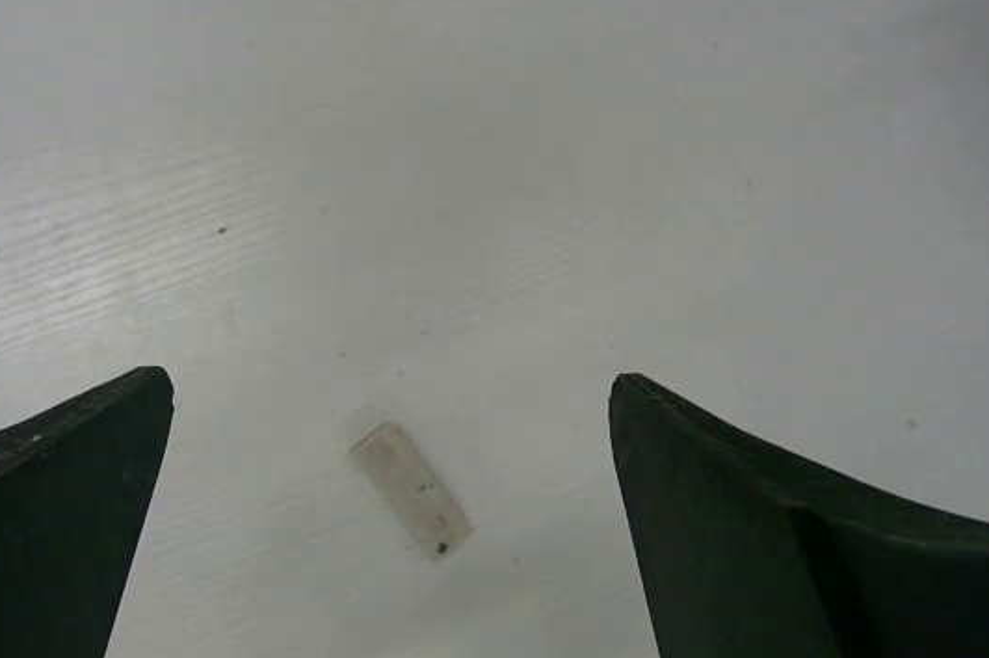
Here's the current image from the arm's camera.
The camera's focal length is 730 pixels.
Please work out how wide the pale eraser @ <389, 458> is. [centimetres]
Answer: 2.0 centimetres
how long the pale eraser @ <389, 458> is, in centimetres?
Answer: 5.5 centimetres
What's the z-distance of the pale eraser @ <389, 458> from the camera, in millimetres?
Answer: 283 millimetres
